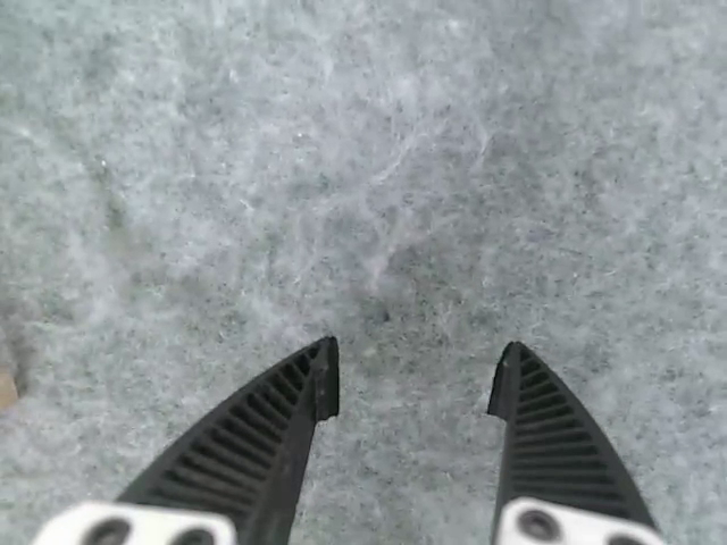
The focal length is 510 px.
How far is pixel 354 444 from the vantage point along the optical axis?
152 millimetres

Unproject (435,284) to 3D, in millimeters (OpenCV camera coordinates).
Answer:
(23, 5, 153)

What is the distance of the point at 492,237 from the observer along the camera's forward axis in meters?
0.15

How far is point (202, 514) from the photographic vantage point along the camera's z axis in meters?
0.07

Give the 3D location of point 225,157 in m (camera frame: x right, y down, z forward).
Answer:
(-0.038, -0.032, 0.150)

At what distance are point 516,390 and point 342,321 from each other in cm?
5.7

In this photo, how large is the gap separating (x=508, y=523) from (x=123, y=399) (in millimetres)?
118

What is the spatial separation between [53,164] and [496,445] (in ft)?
0.50

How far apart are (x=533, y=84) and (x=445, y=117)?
28 mm

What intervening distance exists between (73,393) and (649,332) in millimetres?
171

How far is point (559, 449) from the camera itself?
9.1 centimetres

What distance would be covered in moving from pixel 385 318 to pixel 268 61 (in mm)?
82

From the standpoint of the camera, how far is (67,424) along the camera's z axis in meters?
0.15

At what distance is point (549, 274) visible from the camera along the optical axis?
15.5 centimetres

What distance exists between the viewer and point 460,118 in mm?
152

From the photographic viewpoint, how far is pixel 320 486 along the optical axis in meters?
0.15

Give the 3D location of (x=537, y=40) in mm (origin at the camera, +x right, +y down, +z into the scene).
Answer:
(53, -66, 152)

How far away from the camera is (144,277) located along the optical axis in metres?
0.15
